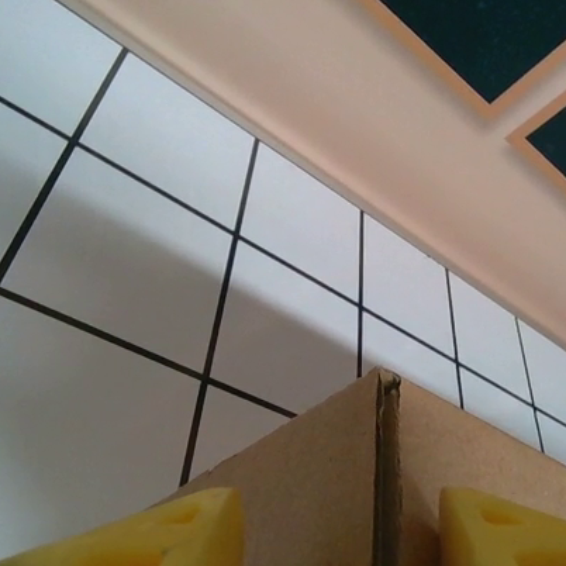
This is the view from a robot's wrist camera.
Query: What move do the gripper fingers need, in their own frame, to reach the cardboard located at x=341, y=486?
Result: 1 millimetre to the right, then 0 millimetres up, then 6 millimetres forward.
